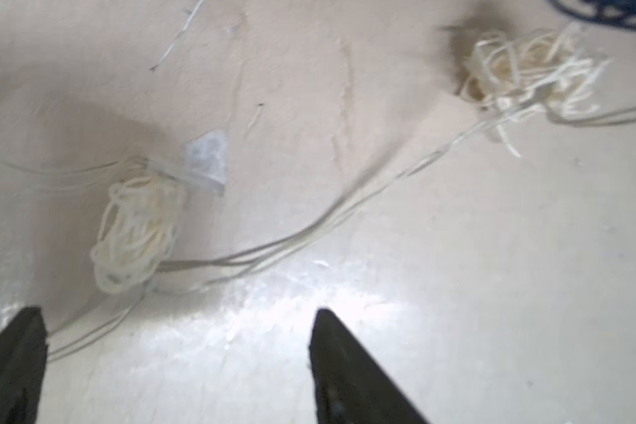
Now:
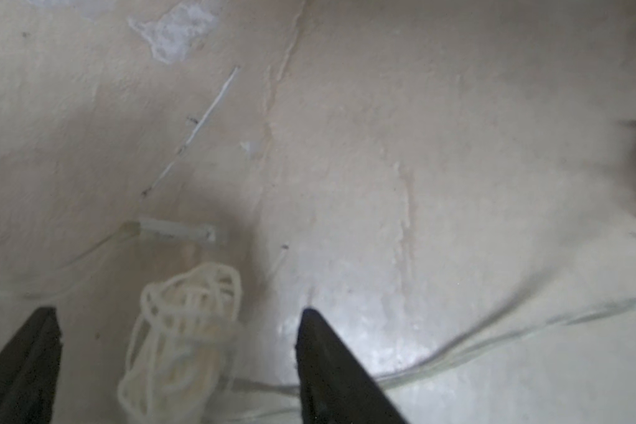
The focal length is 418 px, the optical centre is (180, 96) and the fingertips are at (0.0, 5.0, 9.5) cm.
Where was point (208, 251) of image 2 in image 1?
[204, 108]
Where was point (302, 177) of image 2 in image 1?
[270, 52]
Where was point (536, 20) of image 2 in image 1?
out of view
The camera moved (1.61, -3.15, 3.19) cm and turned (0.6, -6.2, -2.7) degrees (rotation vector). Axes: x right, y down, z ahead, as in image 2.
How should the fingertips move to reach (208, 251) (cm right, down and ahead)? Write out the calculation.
Same point in image 1: (204, 108)
Lens distortion: small
With the camera's turn undone = (204, 108) rotated by (-0.6, 6.2, 2.7) degrees = (249, 115)
Shift in y = 115 - 251 = -136 px
Pixels from centre = 115 - 96 = 19 px
Depth = (focal length * move down - pixels from centre * move ahead) / shift = (418 * (-3.15) - 19 * 3.19) / (-136) = (-1316.7 - 60.61) / (-136) = -1377.31 / (-136) = 10.1 cm
Right of the camera: about 0.7 cm
Down from the camera: about 3.5 cm
From the fingertips = (right, down, depth) - fingertips = (0.7, 3.5, 10.1) - (0.0, 5.0, 9.5) = (0.7, -1.5, 0.6) cm
If I closed now, would that point be between the fingertips? maybe
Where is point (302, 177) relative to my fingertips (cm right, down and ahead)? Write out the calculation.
Same point in image 1: (270, 52)
Lens distortion: small
With the camera's turn undone = (270, 52) rotated by (-0.6, 6.2, 2.7) degrees = (320, 61)
Shift in y = 61 - 177 = -116 px
Pixels from centre = 61 - 96 = -35 px
Depth = (focal length * move down - pixels from centre * move ahead) / shift = (418 * (-3.15) - (-35) * 3.19) / (-116) = (-1316.7 - (-111.65)) / (-116) = -1205.05 / (-116) = 10.4 cm
Right of the camera = (x - centre x) * depth / focal length = (302 - 180) * 10.4 / 418 = 3.0 cm
Down from the camera = (y - centre y) * depth / focal length = (177 - 96) * 10.4 / 418 = 2.0 cm
From the fingertips = (right, down, depth) - fingertips = (3.0, 2.0, 10.4) - (0.0, 5.0, 9.5) = (3.0, -3.0, 0.9) cm
If I closed now, would that point be between the fingertips? no
